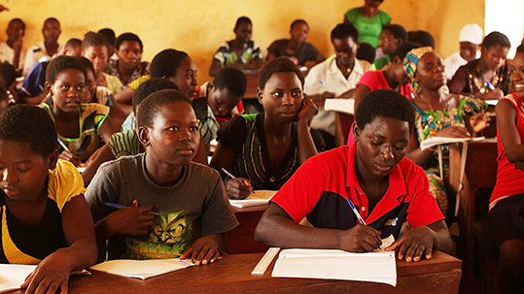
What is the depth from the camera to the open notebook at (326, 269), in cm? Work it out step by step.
Edge pixels: (275, 260), (396, 269)
True span across the line of sight ≈ 32.4 cm
Apparent span = √((396 − 275)² + (269 − 260)²) = 121 px
Focal length ≈ 760 px
Depth = focal length × true span ÷ apparent span = 760 × 32.4 ÷ 121 = 203.5 cm
